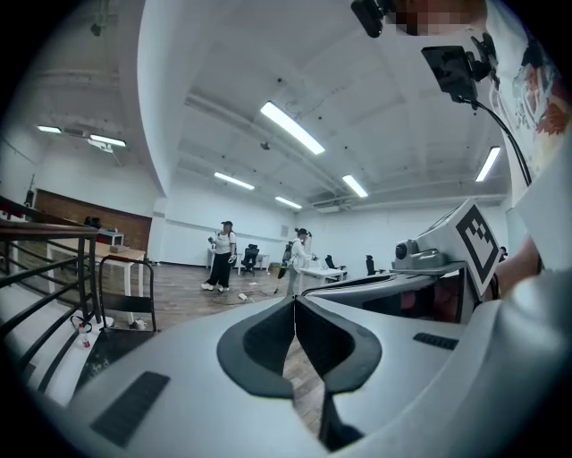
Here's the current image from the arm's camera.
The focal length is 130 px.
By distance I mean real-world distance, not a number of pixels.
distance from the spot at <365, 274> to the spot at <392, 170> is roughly 3.4 metres
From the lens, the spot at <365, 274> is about 4.1 metres away.
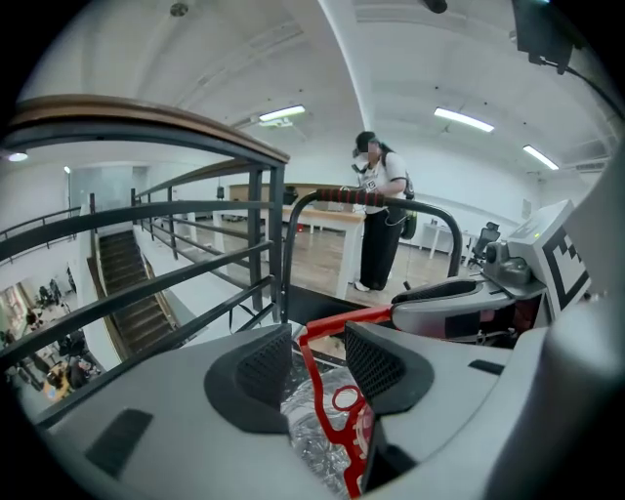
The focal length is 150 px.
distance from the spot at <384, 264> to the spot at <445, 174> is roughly 3.5 metres
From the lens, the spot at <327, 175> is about 4.0 metres away.
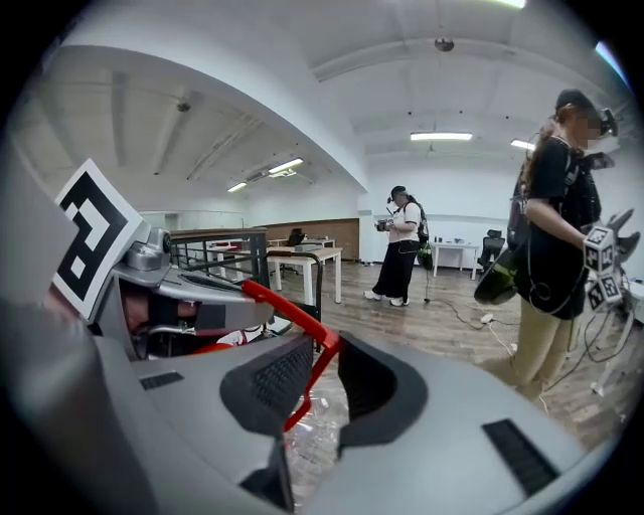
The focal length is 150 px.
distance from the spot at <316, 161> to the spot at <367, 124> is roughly 2.0 metres
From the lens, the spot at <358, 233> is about 4.6 metres away.
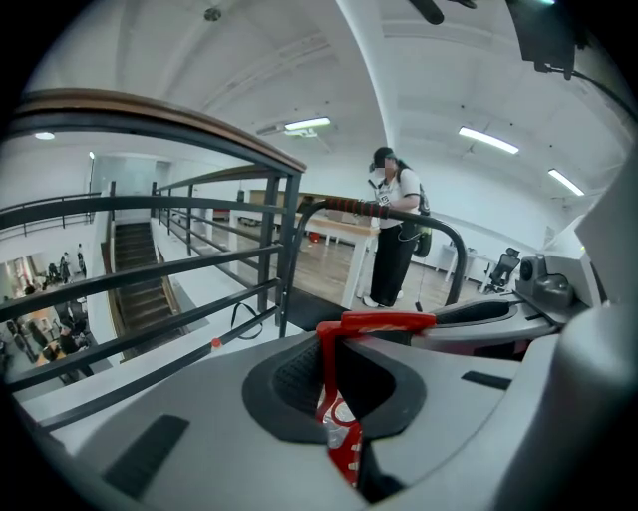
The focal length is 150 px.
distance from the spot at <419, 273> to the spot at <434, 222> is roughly 3.1 metres
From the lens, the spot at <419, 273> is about 2.9 metres away.
